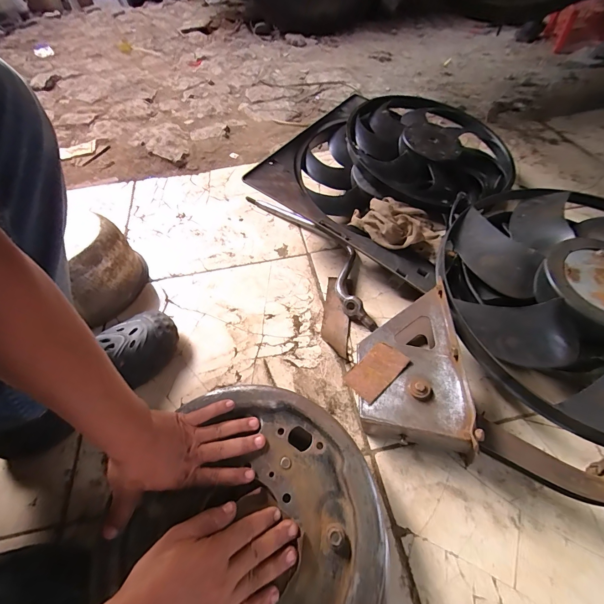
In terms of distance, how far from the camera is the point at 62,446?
463 mm

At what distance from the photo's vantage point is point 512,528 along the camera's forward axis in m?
0.38

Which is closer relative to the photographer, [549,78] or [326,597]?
[326,597]

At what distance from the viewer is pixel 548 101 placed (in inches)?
34.61

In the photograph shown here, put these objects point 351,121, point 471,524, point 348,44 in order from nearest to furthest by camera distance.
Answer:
1. point 471,524
2. point 351,121
3. point 348,44

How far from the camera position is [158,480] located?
0.34 meters

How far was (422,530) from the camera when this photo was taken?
1.269ft

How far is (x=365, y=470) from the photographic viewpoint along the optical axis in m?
0.36

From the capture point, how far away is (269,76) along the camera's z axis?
1.21 metres

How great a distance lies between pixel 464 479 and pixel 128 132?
1184 millimetres

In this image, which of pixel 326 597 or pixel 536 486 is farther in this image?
pixel 536 486

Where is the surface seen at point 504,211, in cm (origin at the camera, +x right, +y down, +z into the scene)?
(36.4, -16.2, 58.9)

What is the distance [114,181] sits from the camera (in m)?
0.85

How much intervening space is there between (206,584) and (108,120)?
122.6cm

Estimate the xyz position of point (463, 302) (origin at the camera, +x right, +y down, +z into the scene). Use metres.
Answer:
(0.230, 0.001, 0.467)

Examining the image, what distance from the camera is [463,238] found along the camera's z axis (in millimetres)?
534

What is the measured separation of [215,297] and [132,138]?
26.61 inches

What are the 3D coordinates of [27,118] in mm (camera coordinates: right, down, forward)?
(-274, -183, 326)

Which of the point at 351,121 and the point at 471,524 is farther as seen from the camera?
the point at 351,121

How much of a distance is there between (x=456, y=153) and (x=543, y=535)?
631 mm

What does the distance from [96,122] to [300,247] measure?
84.2 centimetres

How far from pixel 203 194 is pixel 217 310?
1.217 feet

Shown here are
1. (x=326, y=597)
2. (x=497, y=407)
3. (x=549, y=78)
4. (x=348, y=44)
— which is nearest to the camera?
(x=326, y=597)
